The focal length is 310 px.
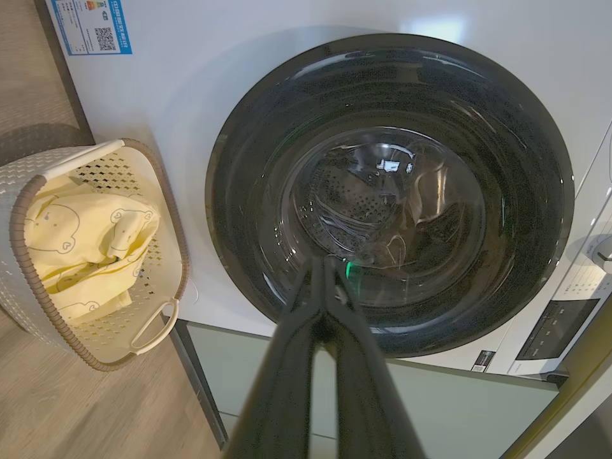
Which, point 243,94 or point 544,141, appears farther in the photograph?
point 243,94

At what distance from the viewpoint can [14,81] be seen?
16.50 inches

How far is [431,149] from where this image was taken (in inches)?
15.03

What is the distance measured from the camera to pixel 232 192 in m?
0.445

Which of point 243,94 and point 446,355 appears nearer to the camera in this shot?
point 243,94

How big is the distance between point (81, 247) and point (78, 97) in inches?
8.53

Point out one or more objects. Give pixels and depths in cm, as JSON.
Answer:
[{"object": "door", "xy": [389, 192], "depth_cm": 44.1}]

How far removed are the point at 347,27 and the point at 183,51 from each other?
20.0cm

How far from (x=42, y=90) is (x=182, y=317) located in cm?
47.3

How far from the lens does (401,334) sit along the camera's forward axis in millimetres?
514

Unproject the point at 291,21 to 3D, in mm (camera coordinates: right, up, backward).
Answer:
(-17, 226, -334)

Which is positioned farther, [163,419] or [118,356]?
[163,419]

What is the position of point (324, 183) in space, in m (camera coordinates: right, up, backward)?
(0.026, 0.067, -0.455)

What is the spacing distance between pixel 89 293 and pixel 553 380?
31.37 inches

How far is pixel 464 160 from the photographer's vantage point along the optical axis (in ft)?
1.211

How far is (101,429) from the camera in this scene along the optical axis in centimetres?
64.1

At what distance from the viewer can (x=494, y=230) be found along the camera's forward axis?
15.65 inches

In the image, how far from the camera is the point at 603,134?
316 millimetres
